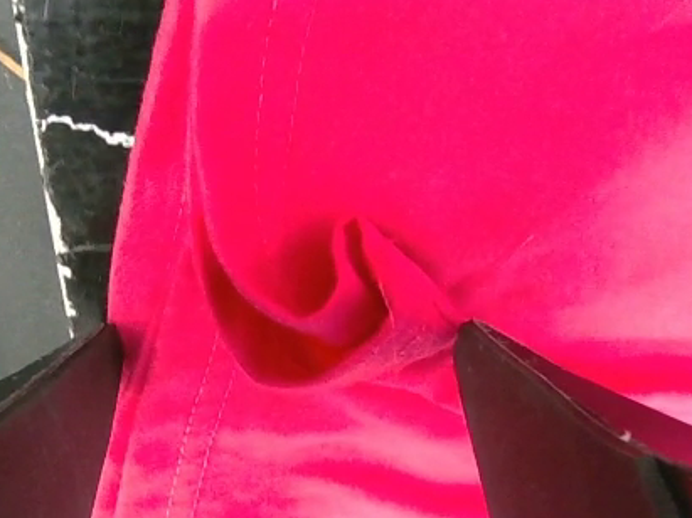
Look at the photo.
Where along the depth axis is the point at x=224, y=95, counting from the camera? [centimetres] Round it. 11 centimetres
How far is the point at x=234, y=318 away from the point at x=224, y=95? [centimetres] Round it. 4 centimetres
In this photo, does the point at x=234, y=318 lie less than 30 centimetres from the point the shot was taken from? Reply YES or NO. YES
